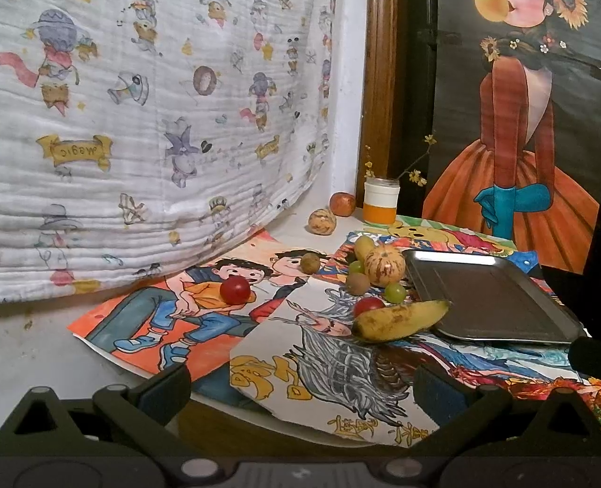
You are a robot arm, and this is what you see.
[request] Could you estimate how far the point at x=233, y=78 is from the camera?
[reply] 385 millimetres
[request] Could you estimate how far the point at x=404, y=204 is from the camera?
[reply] 1079 millimetres
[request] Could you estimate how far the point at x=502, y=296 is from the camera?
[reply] 424 millimetres
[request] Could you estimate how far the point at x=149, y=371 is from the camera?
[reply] 228 millimetres
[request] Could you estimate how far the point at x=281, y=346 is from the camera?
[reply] 275 millimetres
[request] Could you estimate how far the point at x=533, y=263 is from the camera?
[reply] 536 millimetres
